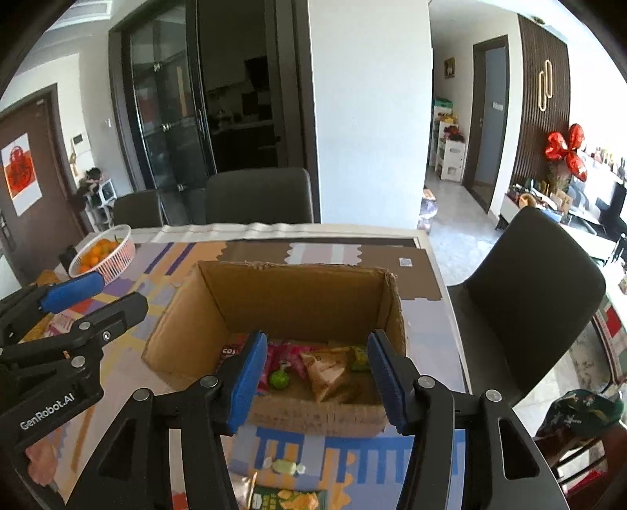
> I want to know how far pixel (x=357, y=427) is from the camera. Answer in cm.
17.6
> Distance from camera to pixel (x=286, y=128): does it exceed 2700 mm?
no
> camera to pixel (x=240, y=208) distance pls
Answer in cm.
72.3
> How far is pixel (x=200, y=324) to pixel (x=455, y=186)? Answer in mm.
3411
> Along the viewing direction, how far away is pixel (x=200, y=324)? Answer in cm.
27.5
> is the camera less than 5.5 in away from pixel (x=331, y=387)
no
